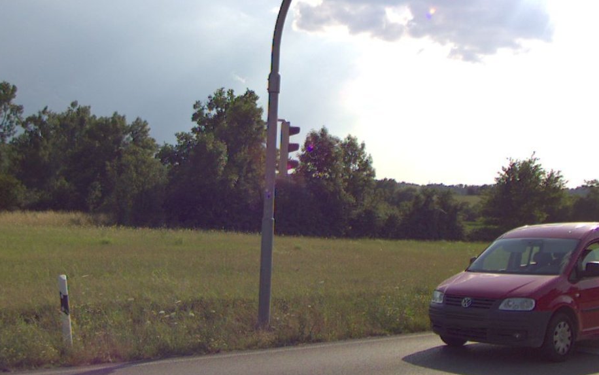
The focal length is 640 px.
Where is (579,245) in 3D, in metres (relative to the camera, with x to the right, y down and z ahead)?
(4.17, 0.86, 10.25)

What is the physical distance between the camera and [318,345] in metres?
9.34

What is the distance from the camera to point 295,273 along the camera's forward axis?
48.9 feet

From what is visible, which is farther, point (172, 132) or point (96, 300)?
point (172, 132)

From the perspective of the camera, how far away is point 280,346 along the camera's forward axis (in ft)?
29.7

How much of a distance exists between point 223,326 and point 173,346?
49.3 inches

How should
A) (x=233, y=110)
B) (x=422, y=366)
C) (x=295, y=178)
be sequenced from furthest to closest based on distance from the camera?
(x=233, y=110), (x=295, y=178), (x=422, y=366)

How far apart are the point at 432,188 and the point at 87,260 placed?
5567 cm

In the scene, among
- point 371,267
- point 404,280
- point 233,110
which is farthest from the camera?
point 233,110

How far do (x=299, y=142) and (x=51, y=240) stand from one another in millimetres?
43824

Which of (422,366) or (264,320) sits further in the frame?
(264,320)

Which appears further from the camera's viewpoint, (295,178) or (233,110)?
(233,110)

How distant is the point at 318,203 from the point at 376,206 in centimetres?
592

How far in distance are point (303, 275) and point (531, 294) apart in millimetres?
6230

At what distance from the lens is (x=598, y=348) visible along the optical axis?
31.0 feet

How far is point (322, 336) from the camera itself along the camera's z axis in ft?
33.2

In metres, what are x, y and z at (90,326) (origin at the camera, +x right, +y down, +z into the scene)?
(-2.88, 1.83, 8.50)

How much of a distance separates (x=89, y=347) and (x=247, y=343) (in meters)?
2.29

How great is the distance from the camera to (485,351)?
29.8 ft

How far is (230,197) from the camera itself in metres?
53.8

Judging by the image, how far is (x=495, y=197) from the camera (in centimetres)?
7389

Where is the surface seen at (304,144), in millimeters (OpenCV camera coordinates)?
(301, -3707, 59651)

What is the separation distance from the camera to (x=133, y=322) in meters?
9.47
